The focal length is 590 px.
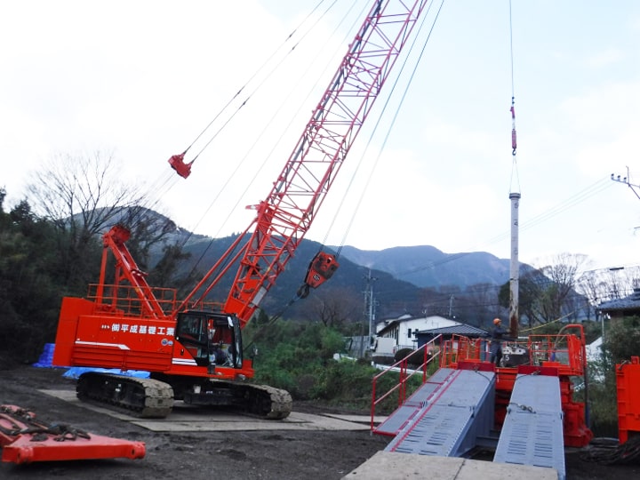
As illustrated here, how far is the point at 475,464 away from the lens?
6.29m

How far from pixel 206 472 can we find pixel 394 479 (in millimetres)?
3679

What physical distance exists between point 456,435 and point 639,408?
14.3ft

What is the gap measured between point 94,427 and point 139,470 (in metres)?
4.49

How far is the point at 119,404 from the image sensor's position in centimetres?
1512

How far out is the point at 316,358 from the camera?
33.4 meters

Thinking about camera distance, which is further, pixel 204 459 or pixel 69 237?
pixel 69 237

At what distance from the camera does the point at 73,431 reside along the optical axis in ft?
26.5

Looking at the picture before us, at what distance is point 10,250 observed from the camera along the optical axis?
30.5 metres

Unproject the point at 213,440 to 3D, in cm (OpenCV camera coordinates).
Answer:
(-203, 383, 1126)

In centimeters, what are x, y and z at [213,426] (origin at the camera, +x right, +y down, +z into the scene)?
(-241, 422, 1334)

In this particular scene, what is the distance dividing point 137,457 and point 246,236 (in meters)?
13.1

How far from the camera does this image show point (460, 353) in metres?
13.4

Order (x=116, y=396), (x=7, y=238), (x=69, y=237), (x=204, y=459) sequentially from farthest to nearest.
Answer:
1. (x=69, y=237)
2. (x=7, y=238)
3. (x=116, y=396)
4. (x=204, y=459)

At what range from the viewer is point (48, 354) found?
98.0 feet

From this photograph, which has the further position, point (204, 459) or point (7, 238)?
point (7, 238)

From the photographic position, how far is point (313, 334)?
4488 centimetres

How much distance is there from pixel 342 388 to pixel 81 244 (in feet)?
70.8

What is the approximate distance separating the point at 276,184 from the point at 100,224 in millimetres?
23442

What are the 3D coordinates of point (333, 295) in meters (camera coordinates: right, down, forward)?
(1.70, 6.84, 72.50)

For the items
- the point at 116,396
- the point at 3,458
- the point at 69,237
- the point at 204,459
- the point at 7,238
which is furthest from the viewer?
the point at 69,237

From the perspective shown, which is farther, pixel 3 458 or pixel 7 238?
pixel 7 238

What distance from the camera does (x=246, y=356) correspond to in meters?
16.5
